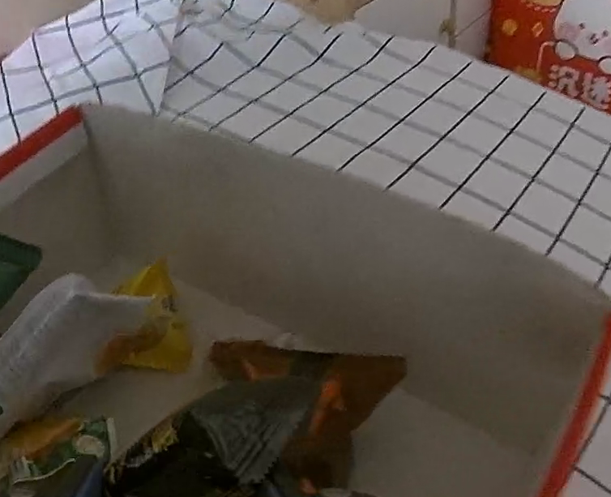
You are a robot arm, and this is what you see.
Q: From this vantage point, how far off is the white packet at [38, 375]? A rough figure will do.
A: approx. 24 cm
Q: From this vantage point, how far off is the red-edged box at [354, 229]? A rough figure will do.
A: approx. 25 cm
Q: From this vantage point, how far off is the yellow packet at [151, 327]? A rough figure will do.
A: approx. 28 cm
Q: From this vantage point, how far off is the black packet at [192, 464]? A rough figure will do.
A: approx. 11 cm
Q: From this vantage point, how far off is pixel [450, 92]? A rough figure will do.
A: approx. 50 cm
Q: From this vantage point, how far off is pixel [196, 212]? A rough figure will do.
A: approx. 30 cm
